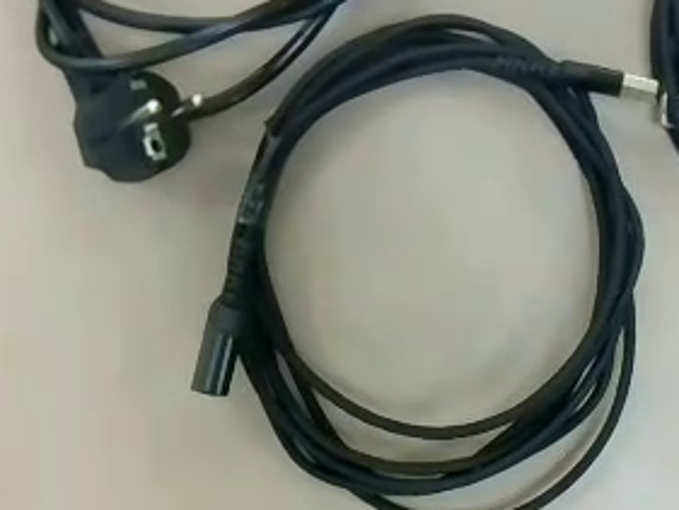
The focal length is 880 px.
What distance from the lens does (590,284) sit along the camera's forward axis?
0.310 m

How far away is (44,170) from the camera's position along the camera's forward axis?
33.8 cm

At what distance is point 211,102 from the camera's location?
32.4 cm

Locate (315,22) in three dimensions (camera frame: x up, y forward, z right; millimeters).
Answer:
(86, 317, -10)

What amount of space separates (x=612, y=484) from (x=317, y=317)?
0.126m

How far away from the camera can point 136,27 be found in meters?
0.322

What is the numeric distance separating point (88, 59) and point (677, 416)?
0.254 m

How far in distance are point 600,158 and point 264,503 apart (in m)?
0.177

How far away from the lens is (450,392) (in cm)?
31.4

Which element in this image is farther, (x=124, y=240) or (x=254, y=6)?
(x=124, y=240)

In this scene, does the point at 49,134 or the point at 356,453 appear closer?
the point at 356,453

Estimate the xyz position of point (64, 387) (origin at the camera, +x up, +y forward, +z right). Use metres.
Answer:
(-0.051, 0.332, -0.110)

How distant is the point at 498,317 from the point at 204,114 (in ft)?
0.440

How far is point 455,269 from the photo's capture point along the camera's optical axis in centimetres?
31.6

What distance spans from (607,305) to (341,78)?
12.5 cm

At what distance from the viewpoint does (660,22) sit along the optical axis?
0.300 m

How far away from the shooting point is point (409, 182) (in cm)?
32.0

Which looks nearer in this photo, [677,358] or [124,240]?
[677,358]

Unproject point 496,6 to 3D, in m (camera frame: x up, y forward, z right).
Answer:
(0.095, 0.320, 0.058)

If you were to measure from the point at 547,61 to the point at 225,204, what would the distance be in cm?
12.9

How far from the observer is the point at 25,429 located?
333mm
